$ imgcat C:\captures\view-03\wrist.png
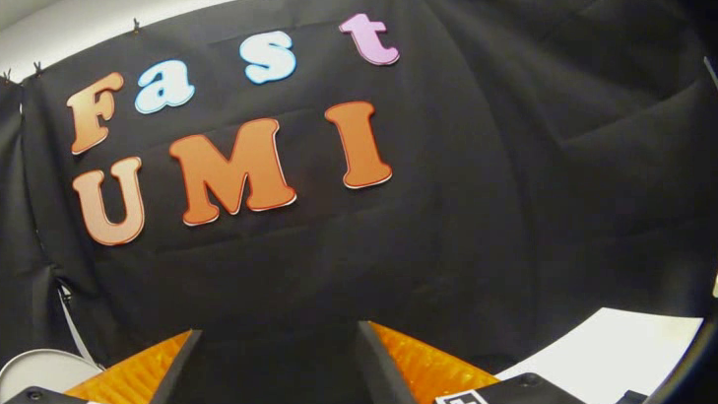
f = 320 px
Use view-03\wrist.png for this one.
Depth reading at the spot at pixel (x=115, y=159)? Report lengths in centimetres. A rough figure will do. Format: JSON {"result_cm": 98}
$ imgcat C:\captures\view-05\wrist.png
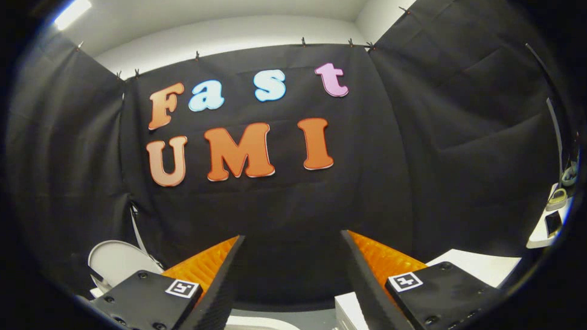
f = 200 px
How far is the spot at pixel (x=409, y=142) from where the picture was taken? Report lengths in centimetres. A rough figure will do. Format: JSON {"result_cm": 111}
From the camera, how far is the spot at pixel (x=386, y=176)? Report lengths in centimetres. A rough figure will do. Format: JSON {"result_cm": 110}
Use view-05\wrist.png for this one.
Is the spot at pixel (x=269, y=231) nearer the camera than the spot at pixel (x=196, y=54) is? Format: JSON {"result": true}
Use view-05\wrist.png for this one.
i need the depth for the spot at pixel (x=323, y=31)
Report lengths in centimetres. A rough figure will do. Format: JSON {"result_cm": 217}
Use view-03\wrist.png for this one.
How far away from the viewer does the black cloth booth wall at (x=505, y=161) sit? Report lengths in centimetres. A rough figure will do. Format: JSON {"result_cm": 117}
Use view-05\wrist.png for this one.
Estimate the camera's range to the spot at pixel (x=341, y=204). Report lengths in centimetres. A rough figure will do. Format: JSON {"result_cm": 109}
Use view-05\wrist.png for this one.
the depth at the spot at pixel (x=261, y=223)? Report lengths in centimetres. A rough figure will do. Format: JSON {"result_cm": 109}
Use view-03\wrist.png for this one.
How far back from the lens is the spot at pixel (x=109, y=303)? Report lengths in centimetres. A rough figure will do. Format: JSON {"result_cm": 98}
